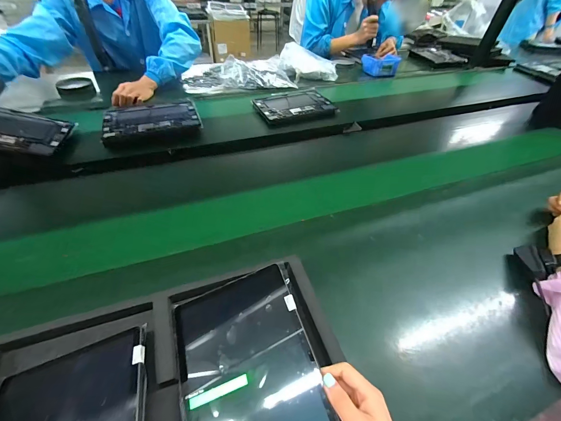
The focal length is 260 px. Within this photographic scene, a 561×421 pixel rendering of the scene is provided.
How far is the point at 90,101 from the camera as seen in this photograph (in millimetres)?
900

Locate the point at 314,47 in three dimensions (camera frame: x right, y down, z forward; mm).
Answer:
(156, -753, 1204)

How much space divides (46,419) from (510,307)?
663mm

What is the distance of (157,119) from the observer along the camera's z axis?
0.768 meters

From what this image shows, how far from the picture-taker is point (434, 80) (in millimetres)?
1095

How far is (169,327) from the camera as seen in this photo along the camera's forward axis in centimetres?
36.2

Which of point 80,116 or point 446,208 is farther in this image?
point 80,116

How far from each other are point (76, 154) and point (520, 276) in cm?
98.6

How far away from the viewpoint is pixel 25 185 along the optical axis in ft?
2.139

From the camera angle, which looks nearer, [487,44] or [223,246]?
[223,246]

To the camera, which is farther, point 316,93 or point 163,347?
point 316,93

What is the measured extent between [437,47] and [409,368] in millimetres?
1573

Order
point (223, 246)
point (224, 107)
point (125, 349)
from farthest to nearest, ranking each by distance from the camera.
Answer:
point (224, 107), point (223, 246), point (125, 349)

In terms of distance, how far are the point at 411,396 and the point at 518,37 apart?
265.8 centimetres

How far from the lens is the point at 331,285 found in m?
0.497

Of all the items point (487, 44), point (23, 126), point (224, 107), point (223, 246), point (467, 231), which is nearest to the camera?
point (223, 246)

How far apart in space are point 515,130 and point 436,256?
34.59 inches

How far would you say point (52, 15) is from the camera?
2.654 ft

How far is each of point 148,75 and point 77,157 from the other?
1.255 feet

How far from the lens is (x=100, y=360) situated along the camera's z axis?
0.313m

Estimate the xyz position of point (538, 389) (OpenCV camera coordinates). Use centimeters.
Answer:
(36.3, 25.2, 36.7)

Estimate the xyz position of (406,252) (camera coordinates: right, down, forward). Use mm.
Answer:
(253, 84, 523)

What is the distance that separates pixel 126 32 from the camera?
0.931 metres
